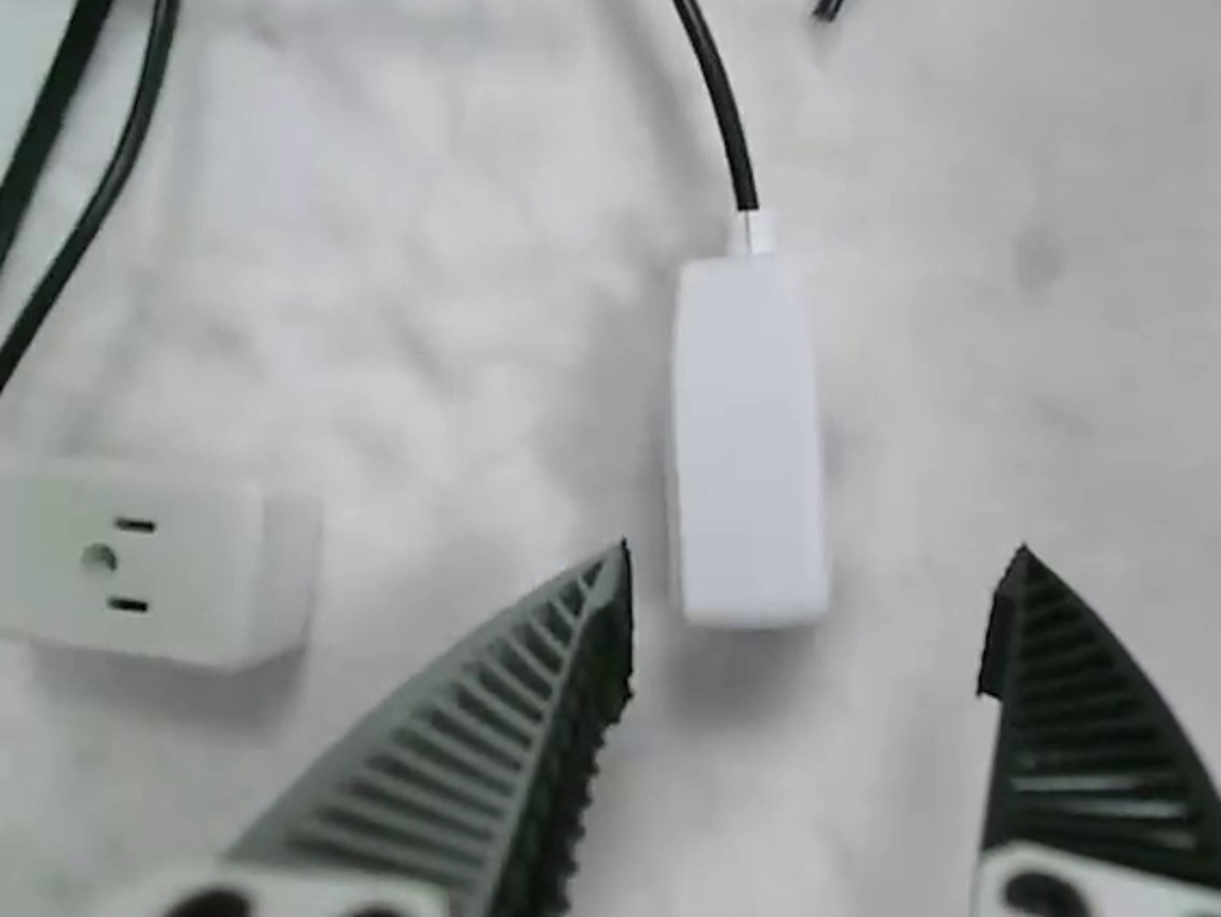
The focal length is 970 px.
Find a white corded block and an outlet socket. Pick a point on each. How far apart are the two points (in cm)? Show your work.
White corded block: pixel (749, 443), depth ≈ 13.7 cm
Outlet socket: pixel (141, 562), depth ≈ 15.5 cm
Difference in the image plane ≈ 9.7 cm
Depth difference = 15.5 − 13.7 = 1.8 cm
Straight-line distance = √(difference in the image plane² + depth difference²) = √(9.7² + 1.8²) = 9.9 cm
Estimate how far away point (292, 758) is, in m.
0.17
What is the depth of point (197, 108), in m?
0.18
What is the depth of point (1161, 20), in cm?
16.0
